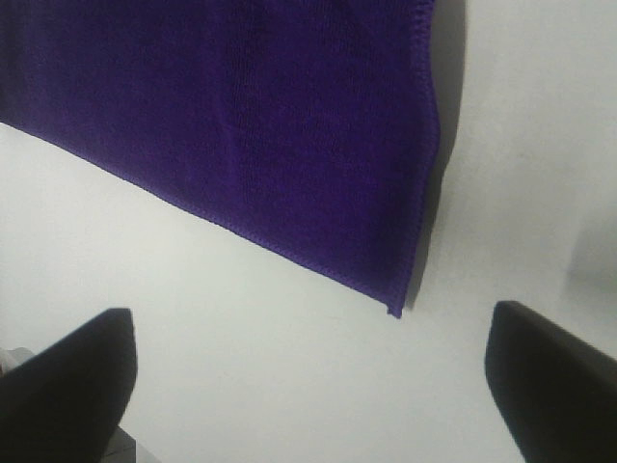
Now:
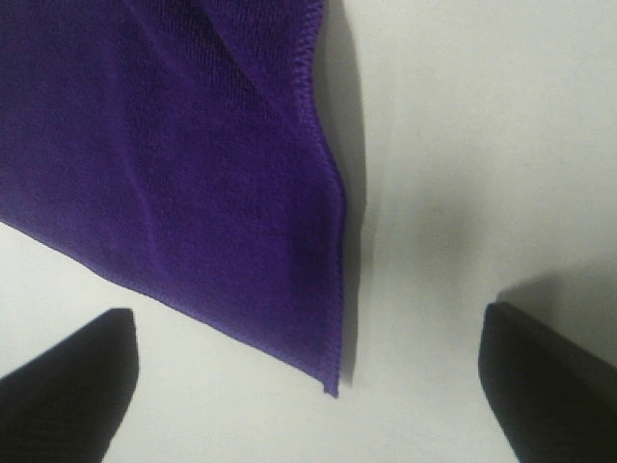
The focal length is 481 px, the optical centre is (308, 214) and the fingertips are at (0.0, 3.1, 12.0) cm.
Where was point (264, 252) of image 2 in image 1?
[345, 187]
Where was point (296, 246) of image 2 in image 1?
[379, 183]
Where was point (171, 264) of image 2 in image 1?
[248, 196]
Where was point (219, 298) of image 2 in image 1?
[291, 229]
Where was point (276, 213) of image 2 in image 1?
[363, 152]
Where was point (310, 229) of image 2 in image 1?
[396, 167]
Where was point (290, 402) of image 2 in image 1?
[351, 322]
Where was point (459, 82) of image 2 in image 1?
[564, 43]
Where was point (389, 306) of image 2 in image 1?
[460, 241]
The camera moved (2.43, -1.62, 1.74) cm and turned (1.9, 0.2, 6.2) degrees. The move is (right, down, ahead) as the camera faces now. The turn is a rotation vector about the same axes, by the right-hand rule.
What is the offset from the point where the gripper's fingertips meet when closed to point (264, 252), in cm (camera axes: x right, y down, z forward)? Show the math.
Same point in image 1: (345, 187)
Lens distortion: small
With the camera's turn undone = (345, 187) rotated by (-1.9, -0.2, -6.2) degrees = (341, 199)
Parallax in x = 341 - 264 = 77 px
Pixels from centre = 341 - 308 = 33 px
Depth = (focal length * move right - pixels from centre * move ahead) / parallax = (481 * 2.43 - 33 * 1.74) / 77 = (1168.83 - 57.42) / 77 = 1111.41 / 77 = 14.4 cm
Right of the camera = (x - centre x) * depth / focal length = (264 - 308) * 14.4 / 481 = -1.3 cm
Down from the camera = (y - centre y) * depth / focal length = (252 - 214) * 14.4 / 481 = 1.1 cm
Offset = (right, down, depth) - fingertips = (-1.3, 1.1, 14.4) - (0.0, 3.1, 12.0) = (-1.3, -2.0, 2.4) cm
Between the fingers? no
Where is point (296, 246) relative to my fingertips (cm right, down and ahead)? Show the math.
Same point in image 1: (379, 183)
Lens distortion: small
With the camera's turn undone = (379, 183) rotated by (-1.9, -0.2, -6.2) degrees = (374, 192)
Parallax in x = 374 - 296 = 78 px
Pixels from centre = 374 - 308 = 66 px
Depth = (focal length * move right - pixels from centre * move ahead) / parallax = (481 * 2.43 - 66 * 1.74) / 78 = (1168.83 - 114.84) / 78 = 1053.99 / 78 = 13.5 cm
Right of the camera = (x - centre x) * depth / focal length = (296 - 308) * 13.5 / 481 = -0.3 cm
Down from the camera = (y - centre y) * depth / focal length = (246 - 214) * 13.5 / 481 = 0.9 cm
Offset = (right, down, depth) - fingertips = (-0.3, 0.9, 13.5) - (0.0, 3.1, 12.0) = (-0.3, -2.2, 1.5) cm
Between the fingers? no
